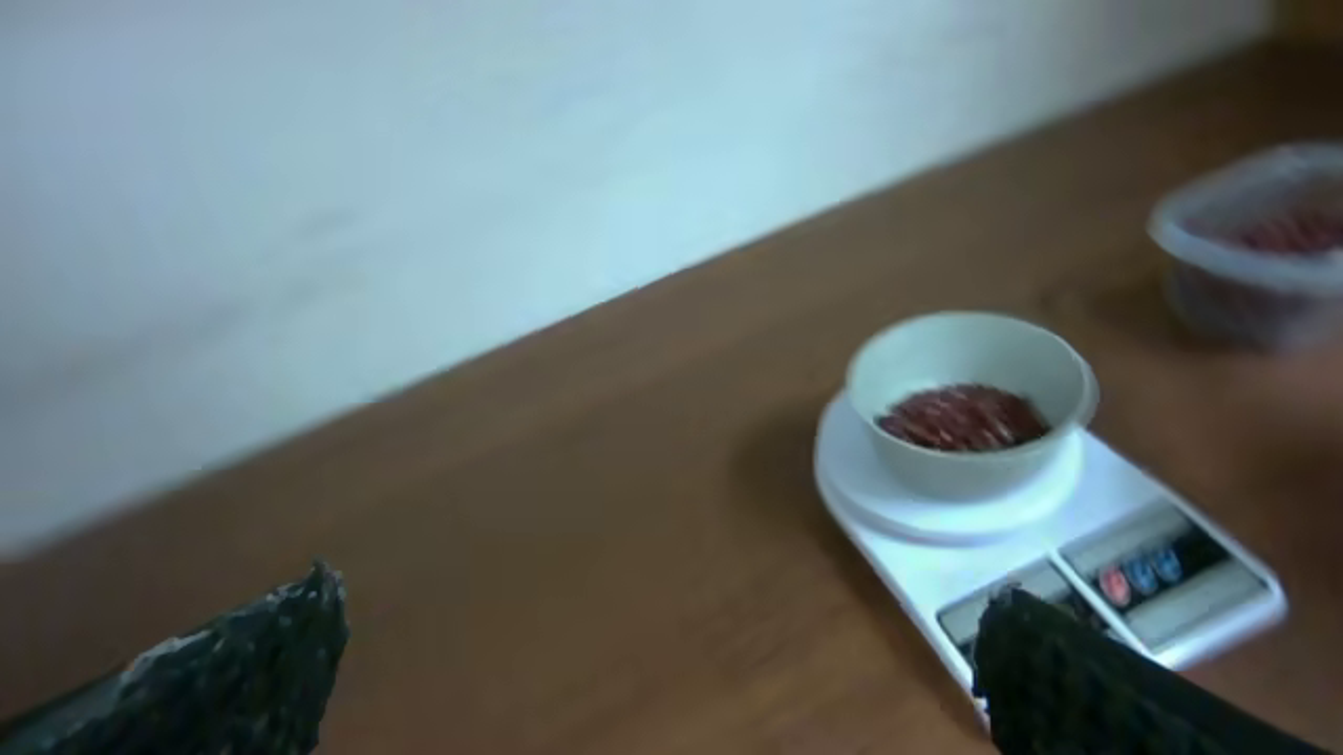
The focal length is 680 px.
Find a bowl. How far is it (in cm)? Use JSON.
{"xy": [939, 349], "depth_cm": 41.4}
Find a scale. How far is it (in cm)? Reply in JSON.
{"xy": [1094, 537], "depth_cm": 34.4}
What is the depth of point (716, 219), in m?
0.70
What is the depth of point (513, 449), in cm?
54.0
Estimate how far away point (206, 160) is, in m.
0.51
